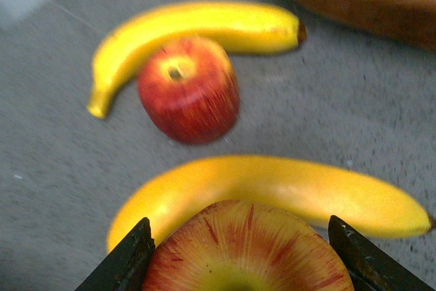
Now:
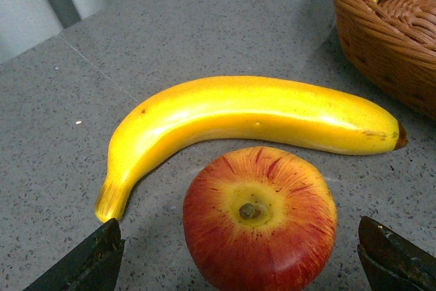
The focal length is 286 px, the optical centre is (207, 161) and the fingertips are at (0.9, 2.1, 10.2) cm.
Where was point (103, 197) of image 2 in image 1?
[93, 99]
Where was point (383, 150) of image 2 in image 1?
[291, 44]
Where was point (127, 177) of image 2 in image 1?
[108, 83]
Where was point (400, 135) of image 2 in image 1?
[300, 28]
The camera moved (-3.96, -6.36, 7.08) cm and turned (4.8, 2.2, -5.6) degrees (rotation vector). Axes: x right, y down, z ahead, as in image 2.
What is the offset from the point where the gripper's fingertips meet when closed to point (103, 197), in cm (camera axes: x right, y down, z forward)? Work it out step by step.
In image 1: (93, 99)
Lens distortion: small
With the camera's turn undone = (93, 99) rotated by (-4.8, -2.2, 5.6) degrees = (88, 112)
Shift in y = 112 - 197 = -85 px
Pixels from centre = 112 - 161 = -49 px
Depth = (focal length · move down - pixels from centre · move ahead) / shift = (286 · (-6.36) - (-49) · 7.08) / (-85) = (-1818.96 - (-346.92)) / (-85) = -1472.04 / (-85) = 17.3 cm
Right of the camera = (x - centre x) · depth / focal length = (103 - 207) · 17.3 / 286 = -6.3 cm
Down from the camera = (y - centre y) · depth / focal length = (197 - 161) · 17.3 / 286 = 2.2 cm
Offset = (right, down, depth) - fingertips = (-6.3, 2.2, 17.3) - (0.9, 2.1, 10.2) = (-7.2, 0.1, 7.1) cm
Between the fingers? no
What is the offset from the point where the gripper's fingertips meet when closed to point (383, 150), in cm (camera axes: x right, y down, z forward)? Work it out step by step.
In image 1: (291, 44)
Lens distortion: small
With the camera's turn undone = (291, 44) rotated by (-4.8, -2.2, 5.6) degrees = (286, 80)
Shift in x = 286 - 383 = -97 px
Pixels from centre = 286 - 207 = 79 px
Depth = (focal length · move right - pixels from centre · move ahead) / shift = (286 · (-3.96) - 79 · 7.08) / (-97) = (-1132.56 - 559.32) / (-97) = -1691.88 / (-97) = 17.4 cm
Right of the camera = (x - centre x) · depth / focal length = (383 - 207) · 17.4 / 286 = 10.7 cm
Down from the camera = (y - centre y) · depth / focal length = (150 - 161) · 17.4 / 286 = -0.7 cm
Offset = (right, down, depth) - fingertips = (10.7, -0.7, 17.4) - (0.9, 2.1, 10.2) = (9.8, -2.8, 7.2) cm
Between the fingers? no
